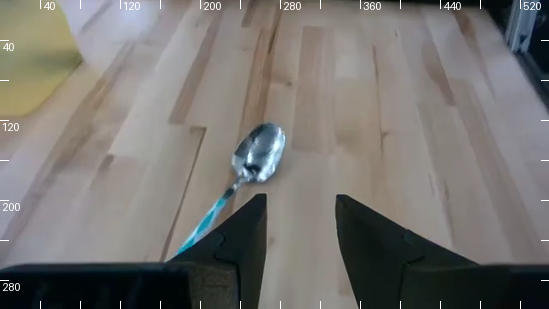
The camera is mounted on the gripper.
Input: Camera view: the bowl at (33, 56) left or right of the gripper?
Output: Left.
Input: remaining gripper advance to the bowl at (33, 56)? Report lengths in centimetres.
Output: The bowl at (33, 56) is 19.9 centimeters ahead.
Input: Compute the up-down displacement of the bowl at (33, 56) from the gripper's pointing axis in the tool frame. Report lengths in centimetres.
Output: Roughly 5.6 centimeters up.
